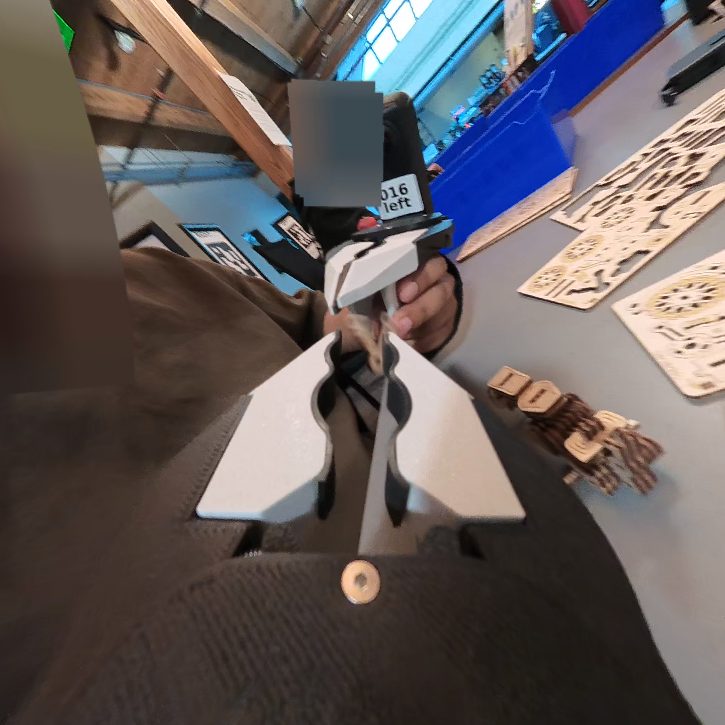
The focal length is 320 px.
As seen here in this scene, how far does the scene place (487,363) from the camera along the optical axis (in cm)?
26.4

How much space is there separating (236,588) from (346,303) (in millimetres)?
123

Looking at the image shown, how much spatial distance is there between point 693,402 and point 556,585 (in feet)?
0.463

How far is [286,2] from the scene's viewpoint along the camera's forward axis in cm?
403.5

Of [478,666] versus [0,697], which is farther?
[0,697]

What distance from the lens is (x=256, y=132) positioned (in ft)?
5.717

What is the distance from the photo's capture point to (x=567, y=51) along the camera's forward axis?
0.635m

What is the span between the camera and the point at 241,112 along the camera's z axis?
171.0 cm

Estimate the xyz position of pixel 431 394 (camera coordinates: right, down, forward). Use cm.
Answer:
(2.0, 1.0, 9.5)

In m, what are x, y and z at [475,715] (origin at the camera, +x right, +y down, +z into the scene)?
(0.014, 0.042, 0.038)

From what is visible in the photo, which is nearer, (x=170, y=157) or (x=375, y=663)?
(x=375, y=663)

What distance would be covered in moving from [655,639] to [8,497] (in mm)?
297

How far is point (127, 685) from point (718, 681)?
0.143 m

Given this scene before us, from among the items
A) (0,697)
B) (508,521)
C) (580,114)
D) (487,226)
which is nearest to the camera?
(508,521)

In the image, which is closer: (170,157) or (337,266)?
(337,266)

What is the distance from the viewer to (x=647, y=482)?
12.3cm

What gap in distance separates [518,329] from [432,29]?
6864mm

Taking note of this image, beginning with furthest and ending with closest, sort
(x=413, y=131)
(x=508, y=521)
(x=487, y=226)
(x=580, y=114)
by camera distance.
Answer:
(x=580, y=114), (x=487, y=226), (x=413, y=131), (x=508, y=521)

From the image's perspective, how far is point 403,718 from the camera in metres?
0.038

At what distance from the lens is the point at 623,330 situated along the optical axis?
0.190 metres

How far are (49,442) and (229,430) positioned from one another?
202mm

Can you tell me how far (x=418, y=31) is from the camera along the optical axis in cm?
488.9

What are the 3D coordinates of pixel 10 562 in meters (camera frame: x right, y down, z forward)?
(-0.178, 0.101, 0.161)
